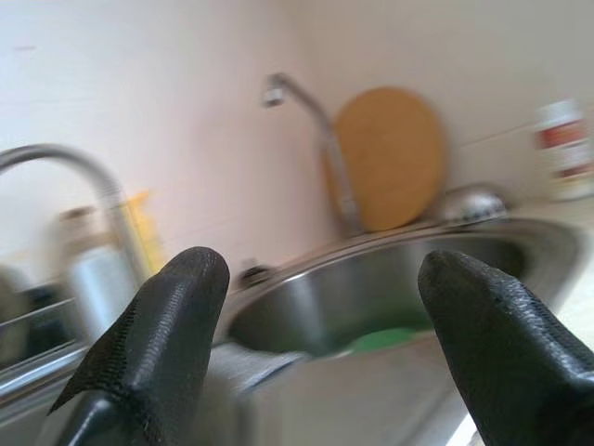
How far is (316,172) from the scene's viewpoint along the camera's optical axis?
2.790 feet

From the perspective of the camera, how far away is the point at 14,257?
0.483 m

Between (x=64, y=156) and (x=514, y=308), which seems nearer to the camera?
(x=514, y=308)

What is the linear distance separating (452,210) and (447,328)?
55.7 cm

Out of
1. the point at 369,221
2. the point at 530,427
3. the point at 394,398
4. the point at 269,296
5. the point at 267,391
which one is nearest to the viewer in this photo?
the point at 530,427

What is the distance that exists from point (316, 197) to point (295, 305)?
298 millimetres

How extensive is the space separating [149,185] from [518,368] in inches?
23.90

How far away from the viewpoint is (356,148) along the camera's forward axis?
0.810 m

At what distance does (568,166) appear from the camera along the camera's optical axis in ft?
1.667

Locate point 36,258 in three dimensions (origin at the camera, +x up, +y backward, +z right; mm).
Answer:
(-48, -496, -348)

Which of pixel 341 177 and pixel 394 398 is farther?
pixel 341 177

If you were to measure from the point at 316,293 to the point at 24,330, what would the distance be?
1.319ft

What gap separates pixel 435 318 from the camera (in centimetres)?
9.5

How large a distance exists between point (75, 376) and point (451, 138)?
0.747 metres

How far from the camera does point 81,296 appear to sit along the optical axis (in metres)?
0.480

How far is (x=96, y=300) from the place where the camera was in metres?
0.484

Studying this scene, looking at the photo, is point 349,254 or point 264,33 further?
point 264,33

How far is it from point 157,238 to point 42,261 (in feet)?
0.504

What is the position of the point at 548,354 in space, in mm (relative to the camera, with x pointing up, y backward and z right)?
(-21, -60, 40)

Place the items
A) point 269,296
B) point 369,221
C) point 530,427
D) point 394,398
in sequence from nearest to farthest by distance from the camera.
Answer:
1. point 530,427
2. point 394,398
3. point 269,296
4. point 369,221

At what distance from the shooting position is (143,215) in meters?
0.561

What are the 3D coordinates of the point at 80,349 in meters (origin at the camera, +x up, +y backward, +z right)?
(-0.156, -0.459, -0.269)

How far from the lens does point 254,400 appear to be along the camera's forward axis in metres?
0.267
